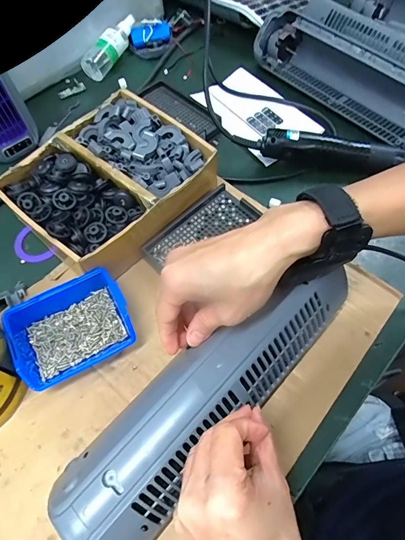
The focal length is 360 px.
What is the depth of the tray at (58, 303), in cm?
35.5
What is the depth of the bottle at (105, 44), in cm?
59.5
